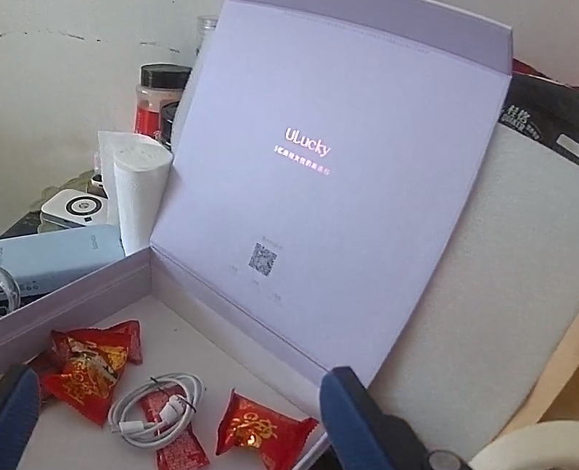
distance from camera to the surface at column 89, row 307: 0.342 m
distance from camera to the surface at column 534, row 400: 0.245 m
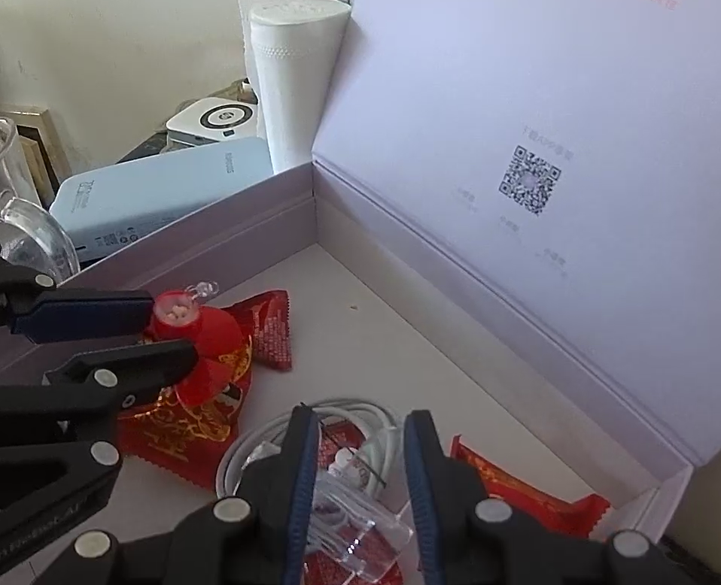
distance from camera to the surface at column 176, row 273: 0.207 m
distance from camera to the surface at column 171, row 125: 0.331 m
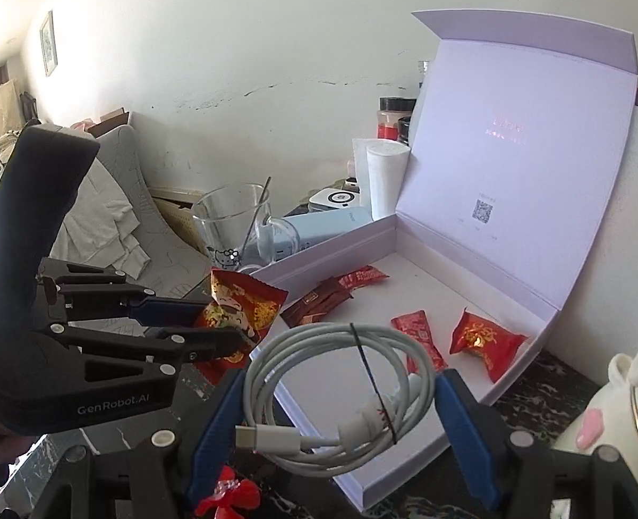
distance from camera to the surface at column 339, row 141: 0.588 m
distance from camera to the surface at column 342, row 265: 0.368 m
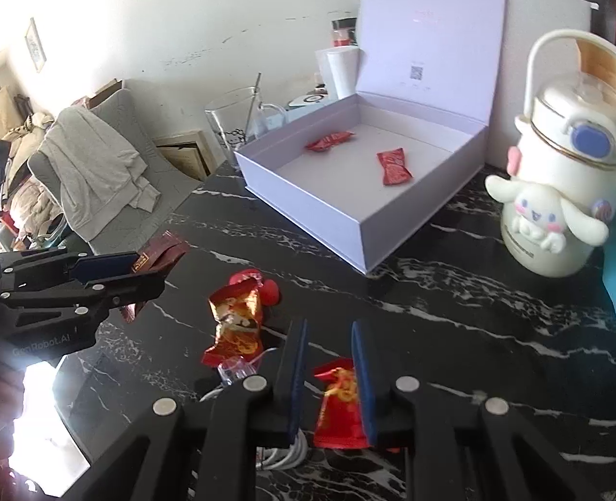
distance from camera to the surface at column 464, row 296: 0.213 m
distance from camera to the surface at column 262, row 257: 0.297 m
